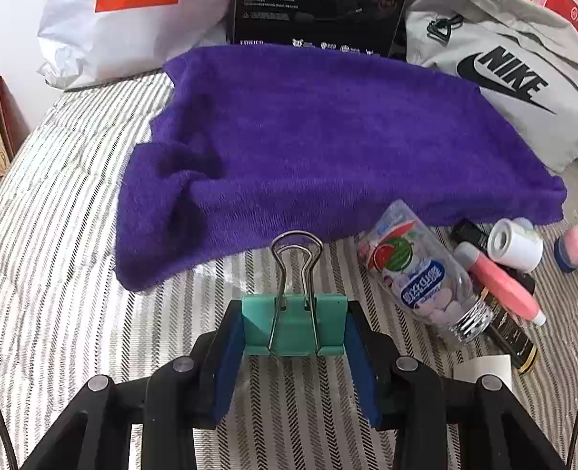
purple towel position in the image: x=323, y=142
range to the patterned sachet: not in view
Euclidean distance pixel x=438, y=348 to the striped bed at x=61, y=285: 218 mm
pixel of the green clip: x=294, y=325
